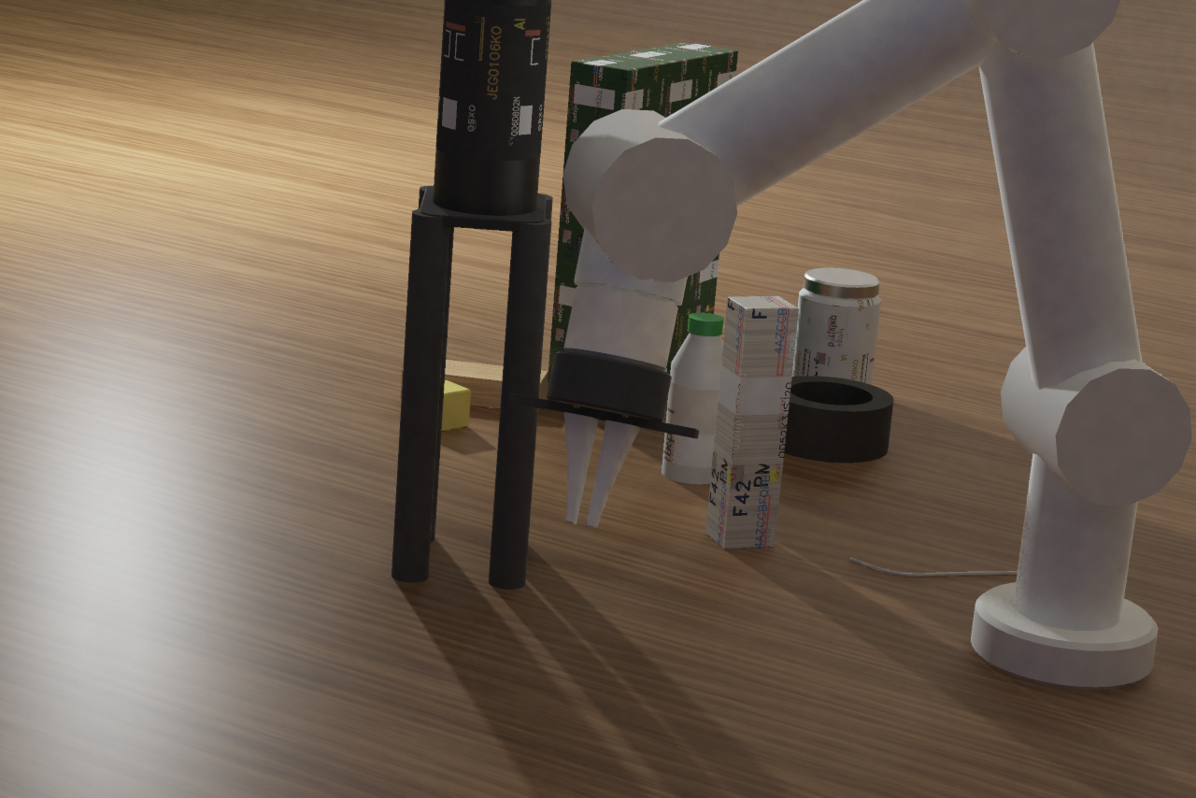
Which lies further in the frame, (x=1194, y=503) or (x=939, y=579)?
(x=1194, y=503)

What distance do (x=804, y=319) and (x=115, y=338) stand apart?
0.671m

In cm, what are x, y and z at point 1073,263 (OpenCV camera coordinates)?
(31.9, -9.1, 165.3)

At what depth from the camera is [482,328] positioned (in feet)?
8.379

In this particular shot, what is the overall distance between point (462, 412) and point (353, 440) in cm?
10.9

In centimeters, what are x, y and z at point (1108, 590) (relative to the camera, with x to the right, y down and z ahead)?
(35.9, 13.4, 173.0)

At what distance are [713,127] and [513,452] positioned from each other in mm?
302

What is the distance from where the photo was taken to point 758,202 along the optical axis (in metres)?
3.313

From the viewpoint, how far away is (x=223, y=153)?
335.3cm

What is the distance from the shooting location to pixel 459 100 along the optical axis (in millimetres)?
1744

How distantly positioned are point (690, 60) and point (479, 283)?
524 millimetres

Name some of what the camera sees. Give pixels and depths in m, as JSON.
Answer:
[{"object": "jar", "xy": [837, 324], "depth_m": 2.344}]

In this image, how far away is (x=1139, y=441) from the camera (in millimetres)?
1681

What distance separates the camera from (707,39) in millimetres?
4860

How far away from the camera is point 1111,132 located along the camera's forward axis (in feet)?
13.544

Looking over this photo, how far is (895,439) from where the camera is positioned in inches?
89.69

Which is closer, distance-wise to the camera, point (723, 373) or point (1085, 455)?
point (1085, 455)

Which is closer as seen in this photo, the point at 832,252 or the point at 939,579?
the point at 939,579
